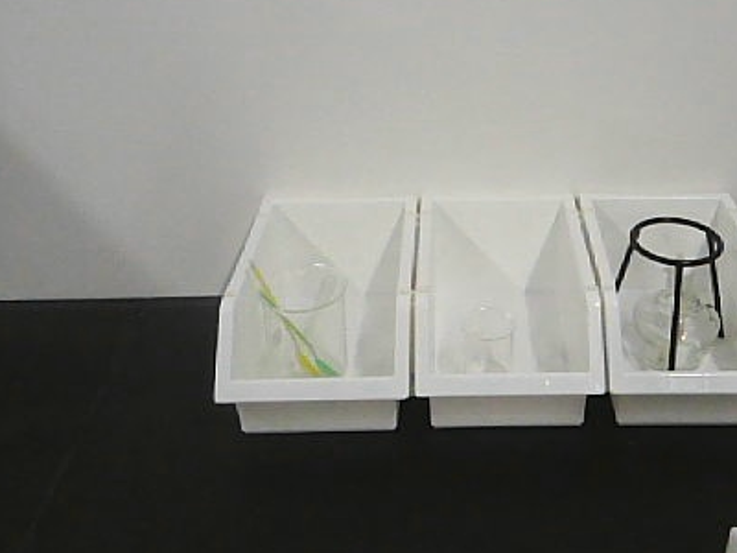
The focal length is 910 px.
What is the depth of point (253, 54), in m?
0.841
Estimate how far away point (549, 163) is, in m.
0.902
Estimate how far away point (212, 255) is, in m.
0.935
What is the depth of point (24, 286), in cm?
93.9
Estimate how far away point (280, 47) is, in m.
0.841
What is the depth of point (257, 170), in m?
0.891
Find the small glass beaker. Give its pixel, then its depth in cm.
(491, 327), 88.2 cm
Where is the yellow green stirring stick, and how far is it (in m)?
(304, 352), 0.836 m
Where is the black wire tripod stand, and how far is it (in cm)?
(706, 260), 93.5 cm
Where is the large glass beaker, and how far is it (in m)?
(299, 305), 0.921 m
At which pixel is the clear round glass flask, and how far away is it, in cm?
(647, 341), 84.0 cm
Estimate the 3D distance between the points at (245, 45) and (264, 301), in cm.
23.8
